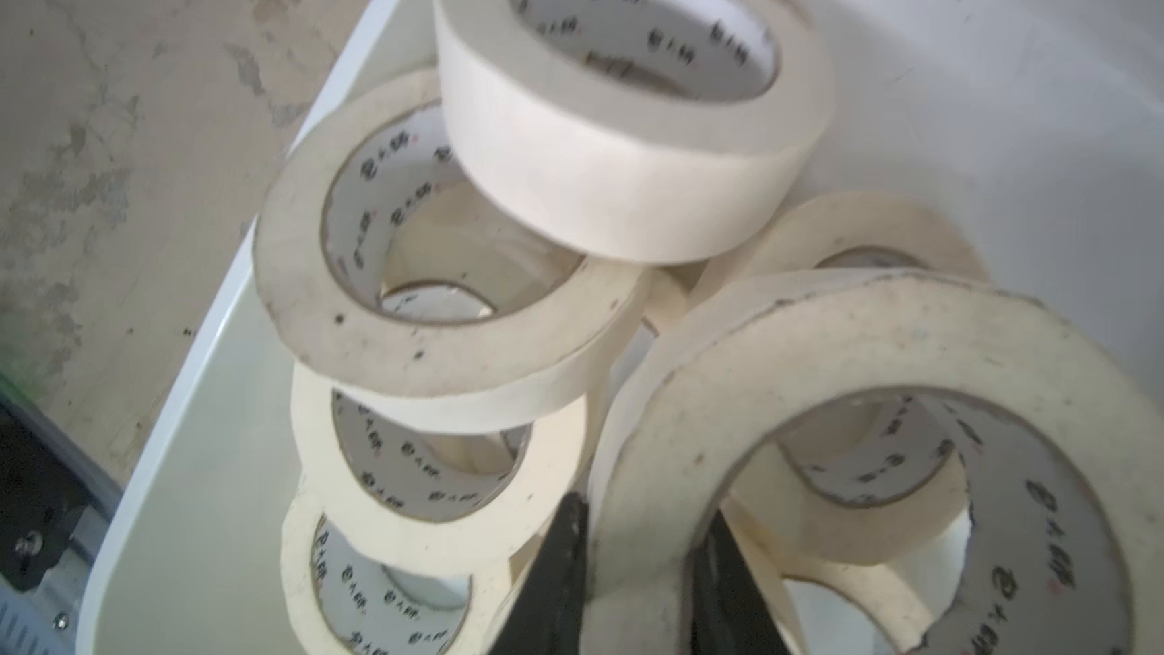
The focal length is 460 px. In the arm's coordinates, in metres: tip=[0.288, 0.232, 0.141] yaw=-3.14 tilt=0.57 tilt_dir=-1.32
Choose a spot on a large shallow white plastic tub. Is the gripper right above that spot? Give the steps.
Large shallow white plastic tub: pixel (1053, 13)
Going straight down, the gripper lands at: (641, 526)
Gap right in the image: about 0.158 m
Gap up in the image: about 0.161 m
Image right, in the arm's axes = (cos(yaw), sin(yaw)) = (cos(-3.14), sin(-3.14)) = (-1.000, -0.002)
Image up, in the arm's axes = (-sin(yaw), cos(yaw)) = (0.002, -1.000)
Move = gap right * image right + gap up * image up = 0.158 * (-1.000, -0.002) + 0.161 * (0.002, -1.000) = (-0.158, -0.161) m
Target = tip + move = (0.288, 0.232) + (-0.158, -0.161) = (0.130, 0.071) m
Length of the move = sqrt((-0.158)^2 + (-0.161)^2) = 0.226 m
Lined up (within 0.02 m)? 0.226 >= 0.02, so no
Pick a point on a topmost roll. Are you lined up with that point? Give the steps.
Topmost roll: pixel (617, 114)
Going straight down, the gripper lands at: (641, 526)
Gap right in the image: about -0.006 m
Gap up in the image: about 0.083 m
Image right, in the arm's axes = (cos(yaw), sin(yaw)) = (cos(-3.14), sin(-3.14)) = (-1.000, -0.002)
Image up, in the arm's axes = (-sin(yaw), cos(yaw)) = (0.002, -1.000)
Move = gap right * image right + gap up * image up = -0.006 * (-1.000, -0.002) + 0.083 * (0.002, -1.000) = (0.006, -0.083) m
Target = tip + move = (0.288, 0.232) + (0.006, -0.083) = (0.294, 0.149) m
Length of the move = sqrt(0.006^2 + (-0.083)^2) = 0.083 m
Lined up (within 0.02 m)? 0.083 >= 0.02, so no
